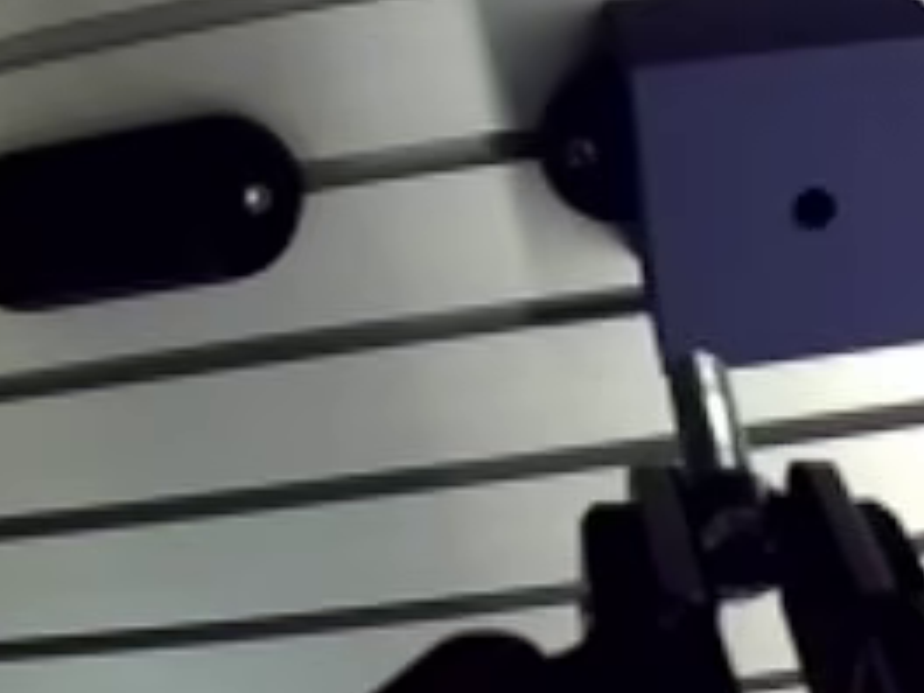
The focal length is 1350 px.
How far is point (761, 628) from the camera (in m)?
0.43
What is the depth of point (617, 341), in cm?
38.4
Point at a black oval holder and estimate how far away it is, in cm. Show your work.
Location: (148, 208)
Edge pixels: (109, 133), (137, 292)
Span in pixels = sqrt((137 - 109)**2 + (292 - 133)**2) = 161 px
True span ~ 4.4 cm
Distance = focal length * true span / span in pixels = 1350 * 4.4 / 161 = 36.9 cm
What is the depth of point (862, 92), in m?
0.28
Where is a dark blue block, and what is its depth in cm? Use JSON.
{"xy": [796, 82], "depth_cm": 27.6}
